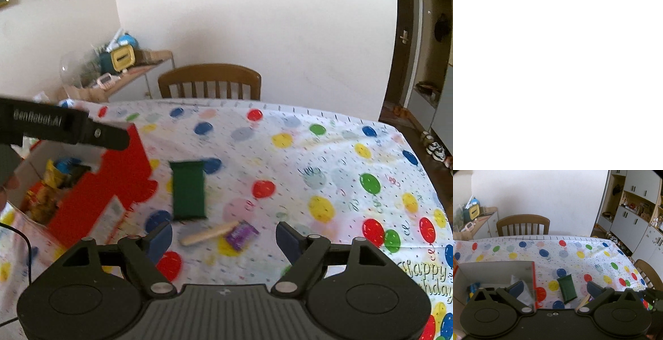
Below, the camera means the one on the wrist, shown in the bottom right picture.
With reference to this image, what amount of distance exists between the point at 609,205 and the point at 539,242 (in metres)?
2.904

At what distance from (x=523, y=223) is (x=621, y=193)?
2830 mm

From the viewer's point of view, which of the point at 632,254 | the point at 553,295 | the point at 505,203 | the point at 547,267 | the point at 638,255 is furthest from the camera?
the point at 632,254

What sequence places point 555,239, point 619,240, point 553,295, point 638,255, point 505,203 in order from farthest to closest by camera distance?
point 619,240 > point 638,255 > point 505,203 > point 555,239 > point 553,295

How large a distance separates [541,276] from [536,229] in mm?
570

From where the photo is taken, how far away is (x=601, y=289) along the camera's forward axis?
0.092 meters

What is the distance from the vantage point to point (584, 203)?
1015 millimetres

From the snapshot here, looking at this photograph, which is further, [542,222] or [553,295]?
[542,222]

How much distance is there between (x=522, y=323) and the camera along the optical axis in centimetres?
4.5

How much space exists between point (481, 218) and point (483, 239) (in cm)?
39.1

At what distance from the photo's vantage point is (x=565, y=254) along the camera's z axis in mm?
453

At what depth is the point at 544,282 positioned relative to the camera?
1.084ft

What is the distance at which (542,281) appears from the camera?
333mm

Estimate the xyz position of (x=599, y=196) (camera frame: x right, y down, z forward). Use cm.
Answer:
(54.1, -79.2, 95.7)

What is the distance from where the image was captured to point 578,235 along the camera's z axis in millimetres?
1340

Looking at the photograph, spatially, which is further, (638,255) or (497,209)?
(638,255)

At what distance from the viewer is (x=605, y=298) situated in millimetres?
71

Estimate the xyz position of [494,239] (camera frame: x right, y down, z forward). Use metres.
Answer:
(-0.347, -0.109, 0.462)

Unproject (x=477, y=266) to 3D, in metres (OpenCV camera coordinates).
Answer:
(-0.234, 0.022, 0.223)

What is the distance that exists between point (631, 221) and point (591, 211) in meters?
1.275

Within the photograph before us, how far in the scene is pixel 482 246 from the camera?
41.0cm

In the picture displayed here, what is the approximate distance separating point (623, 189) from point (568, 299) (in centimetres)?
265.1

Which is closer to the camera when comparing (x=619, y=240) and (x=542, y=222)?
(x=542, y=222)
